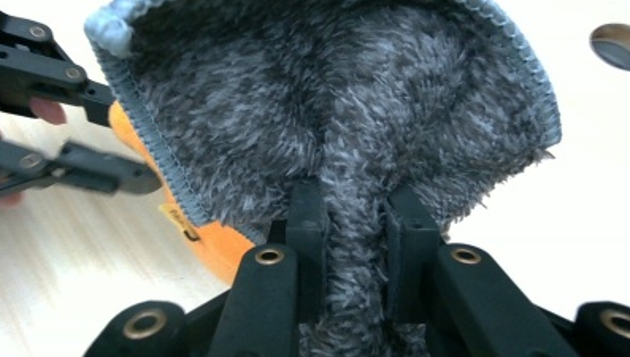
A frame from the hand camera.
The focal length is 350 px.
Give me the range from the camera to the spot at (629, 195). Answer in a sentence.
Answer:
The distance between the camera and the spot at (629, 195) comes out to 216 millimetres.
Could you estimate how far the spot at (565, 94) is from the camera? Answer in a sentence.
Answer:
As far as I can tell, the spot at (565, 94) is 250 millimetres from the camera.
I want to know how far the spot at (78, 221) is from the camera. Answer in a sentence.
Answer:
As far as I can tell, the spot at (78, 221) is 221 millimetres from the camera.
Which object, the spot at (364, 178) or the spot at (70, 164), has more distance to the camera? Answer in a sentence.
Answer:
As for the spot at (364, 178) and the spot at (70, 164), the farther away is the spot at (70, 164).
How far back from the lens is the spot at (43, 180)? Answer in a sentence.
Answer:
The camera is separated from the spot at (43, 180) by 137 millimetres.
What's the distance to the spot at (411, 219) from the camera position? Answer in a sentence.
Answer:
From the viewpoint of this photo, the spot at (411, 219) is 76 millimetres away.
Distance of the spot at (43, 180) relative to the spot at (629, 195)? Answer in a sentence.
Answer:
distance from the spot at (629, 195) to the spot at (43, 180) is roughly 318 millimetres
